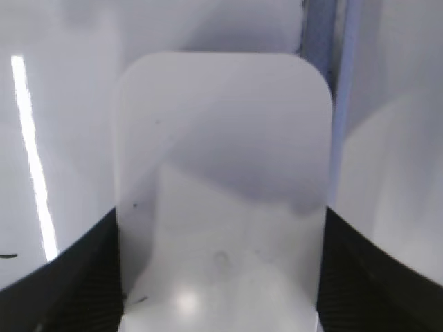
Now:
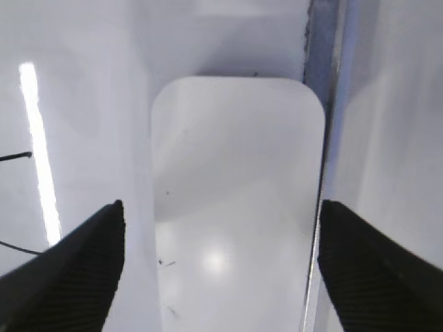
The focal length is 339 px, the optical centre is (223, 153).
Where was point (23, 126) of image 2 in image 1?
out of view
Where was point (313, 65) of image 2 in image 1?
[312, 39]
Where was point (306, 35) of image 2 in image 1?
[304, 4]
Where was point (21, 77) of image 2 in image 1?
out of view
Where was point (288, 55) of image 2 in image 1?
[283, 27]
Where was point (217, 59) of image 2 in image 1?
[200, 33]
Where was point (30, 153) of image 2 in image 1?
out of view
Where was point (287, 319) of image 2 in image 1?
out of view
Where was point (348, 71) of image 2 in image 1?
[353, 47]
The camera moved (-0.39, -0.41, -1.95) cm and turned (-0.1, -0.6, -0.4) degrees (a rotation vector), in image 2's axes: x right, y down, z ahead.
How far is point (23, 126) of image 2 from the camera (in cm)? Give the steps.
Same point in image 1: out of view, so can't triangulate
Depth by eye ≈ 15.3 cm
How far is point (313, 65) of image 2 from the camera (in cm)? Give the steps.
Same point in image 1: (312, 39)
Lens distortion: small
With the camera's turn undone = (312, 39) rotated by (0.1, 0.6, 0.4) degrees = (317, 39)
Parallax in y = 39 − 65 = -26 px
Pixels from centre = 39 − 153 = -114 px
Depth = (focal length × move down − pixels from centre × move ahead) ÷ parallax = (339 × (-0.41) − (-114) × (-1.95)) ÷ (-26) = (-138.99 − 222.3) ÷ (-26) = -361.29 ÷ (-26) = 13.9 cm
